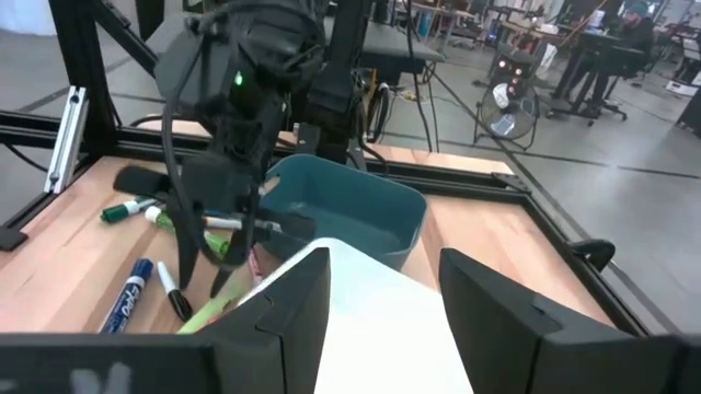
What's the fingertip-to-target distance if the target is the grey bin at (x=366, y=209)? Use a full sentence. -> Right now, the grey bin at (x=366, y=209) is 15.4in from the gripper tips.
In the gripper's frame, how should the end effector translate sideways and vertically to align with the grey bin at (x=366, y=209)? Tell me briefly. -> Move the gripper 0.3in right and 5.3in down.
